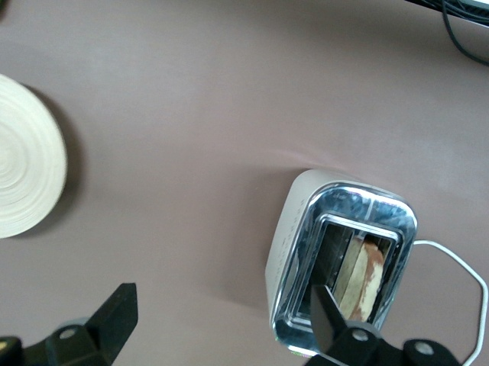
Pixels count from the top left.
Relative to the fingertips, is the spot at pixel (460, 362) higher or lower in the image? Lower
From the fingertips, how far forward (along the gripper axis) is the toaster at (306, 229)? 21.5 centimeters
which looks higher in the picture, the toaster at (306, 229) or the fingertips The toaster at (306, 229)
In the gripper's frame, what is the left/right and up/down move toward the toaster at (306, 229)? Right 8.9 centimeters, then down 2.4 centimeters
